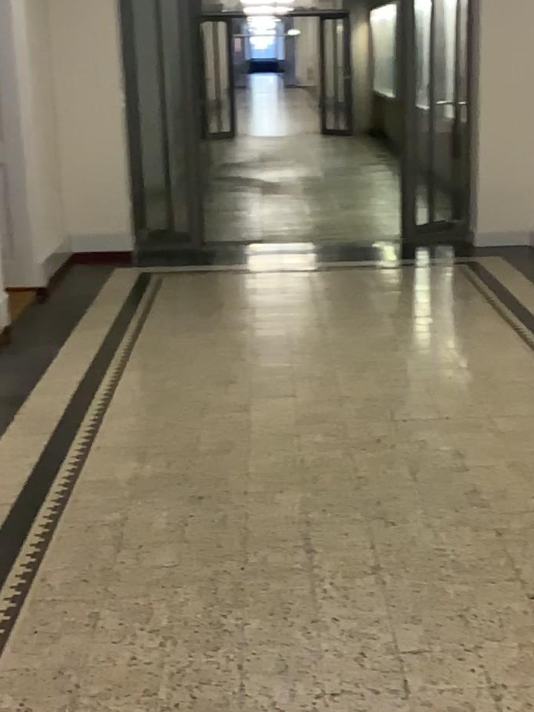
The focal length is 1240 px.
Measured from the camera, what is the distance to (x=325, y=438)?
15.8 feet

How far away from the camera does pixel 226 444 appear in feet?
15.7

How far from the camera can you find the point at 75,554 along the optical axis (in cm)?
384

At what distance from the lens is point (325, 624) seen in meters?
3.32

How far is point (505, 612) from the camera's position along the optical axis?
335 centimetres

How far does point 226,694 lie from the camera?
2977 mm

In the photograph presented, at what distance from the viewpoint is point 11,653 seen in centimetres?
323
